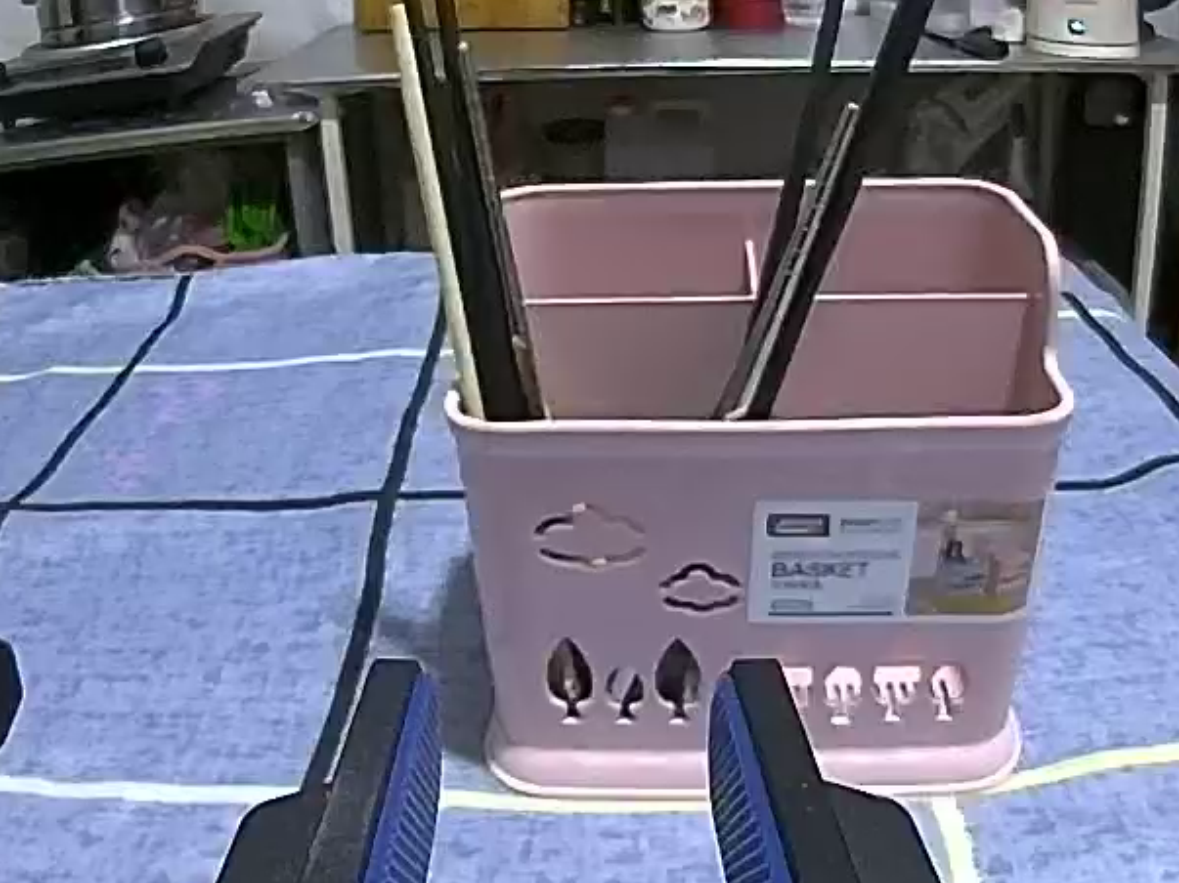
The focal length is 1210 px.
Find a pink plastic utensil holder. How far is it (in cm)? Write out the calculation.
Location: (751, 536)
Endpoints: (468, 484), (1054, 484)
Size in the image = 1054 - 468 = 586 px
Physical size ~ 12.1 cm
Depth = focal length * physical size / size in the image = 1210 * 12.1 / 586 = 25.0 cm
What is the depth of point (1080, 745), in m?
0.269
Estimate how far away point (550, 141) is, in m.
1.499
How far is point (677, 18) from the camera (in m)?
1.419
